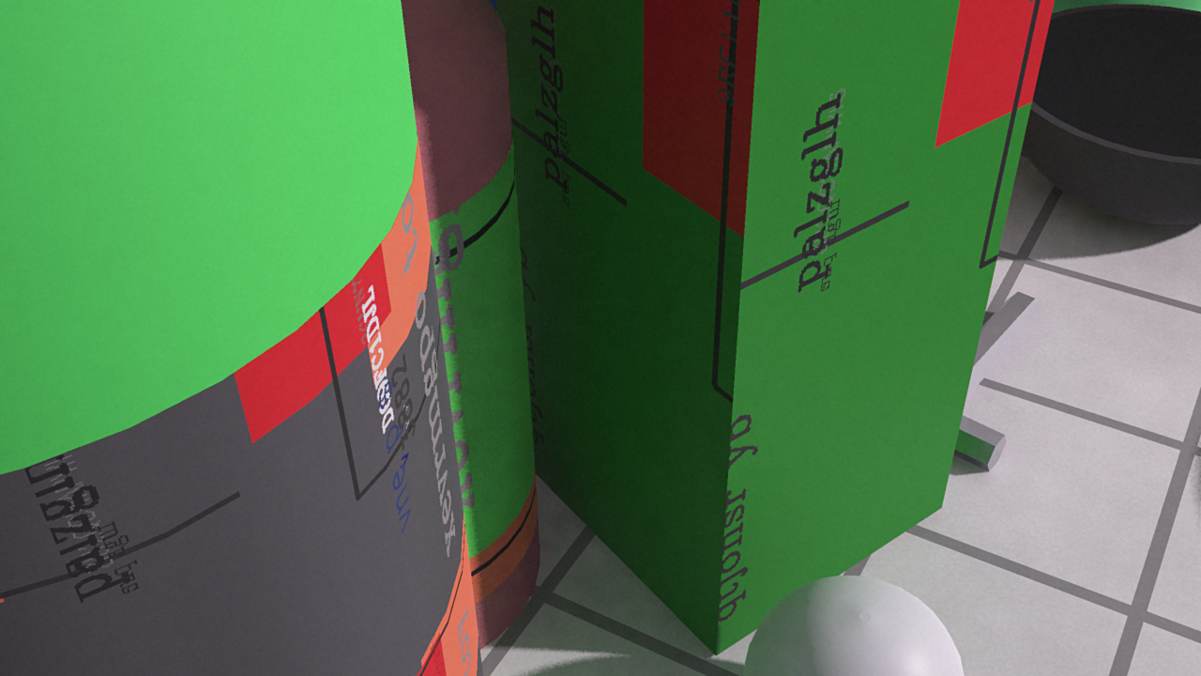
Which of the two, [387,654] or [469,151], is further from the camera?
[469,151]

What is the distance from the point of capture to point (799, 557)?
0.266 metres

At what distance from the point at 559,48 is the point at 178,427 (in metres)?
0.137

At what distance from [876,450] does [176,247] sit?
193 mm

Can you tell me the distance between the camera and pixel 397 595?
0.135m

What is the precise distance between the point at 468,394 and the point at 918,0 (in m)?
0.098

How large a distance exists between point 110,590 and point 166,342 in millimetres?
23

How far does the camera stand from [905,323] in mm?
243

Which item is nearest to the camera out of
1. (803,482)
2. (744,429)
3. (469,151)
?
(469,151)

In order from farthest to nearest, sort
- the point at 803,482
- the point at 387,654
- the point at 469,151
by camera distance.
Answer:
the point at 803,482
the point at 469,151
the point at 387,654

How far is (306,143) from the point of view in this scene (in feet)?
0.326

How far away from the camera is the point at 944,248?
0.780 feet

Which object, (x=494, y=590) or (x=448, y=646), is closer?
(x=448, y=646)

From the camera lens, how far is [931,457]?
28.0 cm

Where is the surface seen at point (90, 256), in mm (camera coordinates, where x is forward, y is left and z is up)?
(88, 34, 5)

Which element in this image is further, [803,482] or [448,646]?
[803,482]

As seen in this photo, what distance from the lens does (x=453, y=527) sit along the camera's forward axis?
151mm

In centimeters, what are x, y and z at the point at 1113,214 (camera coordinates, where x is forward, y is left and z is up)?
(37.6, -14.8, 3.6)

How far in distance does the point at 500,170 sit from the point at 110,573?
121 millimetres

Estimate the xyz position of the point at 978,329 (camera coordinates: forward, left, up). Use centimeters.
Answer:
(26.2, -7.6, 0.2)

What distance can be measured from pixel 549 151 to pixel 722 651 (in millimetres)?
108

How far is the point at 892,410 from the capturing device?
258 mm

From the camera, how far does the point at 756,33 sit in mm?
178
